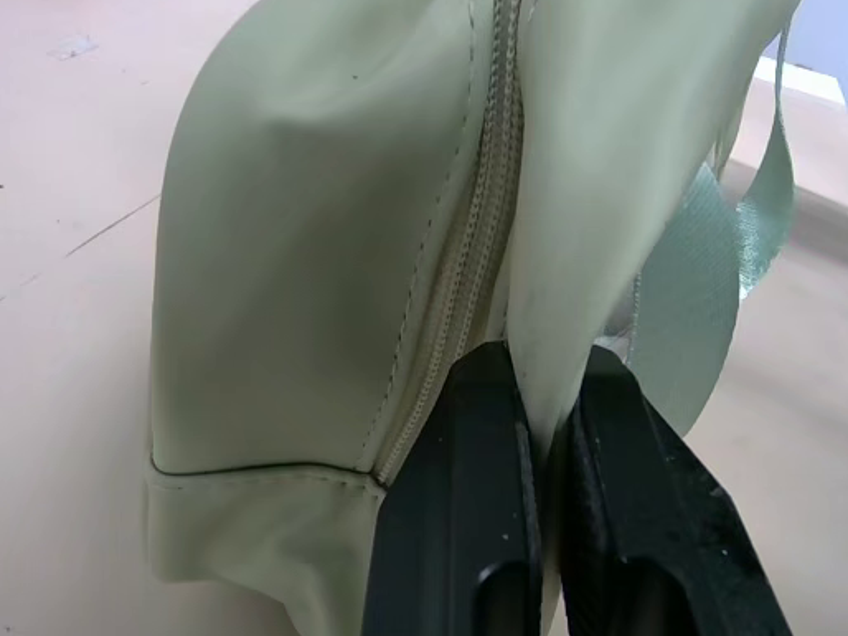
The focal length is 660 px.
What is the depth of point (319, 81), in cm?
9.4
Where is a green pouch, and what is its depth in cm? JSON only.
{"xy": [441, 147], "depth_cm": 9.2}
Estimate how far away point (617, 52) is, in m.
0.088
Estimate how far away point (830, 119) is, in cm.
63.1
